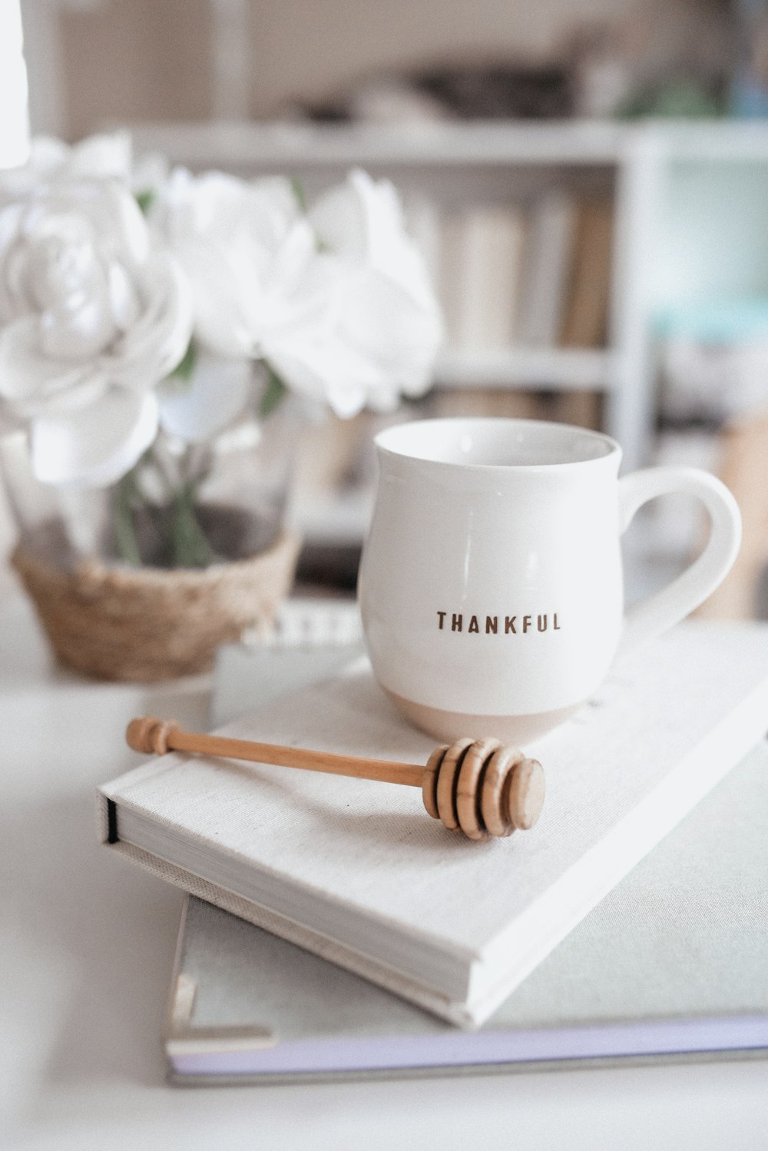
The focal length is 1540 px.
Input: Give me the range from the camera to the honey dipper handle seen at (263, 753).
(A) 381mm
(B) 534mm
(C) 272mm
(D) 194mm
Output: B
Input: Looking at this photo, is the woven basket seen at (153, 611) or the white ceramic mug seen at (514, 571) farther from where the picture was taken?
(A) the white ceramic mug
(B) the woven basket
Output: B
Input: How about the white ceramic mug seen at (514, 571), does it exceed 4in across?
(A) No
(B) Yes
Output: B
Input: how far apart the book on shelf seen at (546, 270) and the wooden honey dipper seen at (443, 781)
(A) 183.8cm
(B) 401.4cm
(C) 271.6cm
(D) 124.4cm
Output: D
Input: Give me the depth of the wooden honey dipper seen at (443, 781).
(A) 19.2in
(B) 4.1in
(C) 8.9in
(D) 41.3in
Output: A
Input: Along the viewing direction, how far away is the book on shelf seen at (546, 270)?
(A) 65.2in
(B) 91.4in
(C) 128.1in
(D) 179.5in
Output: A
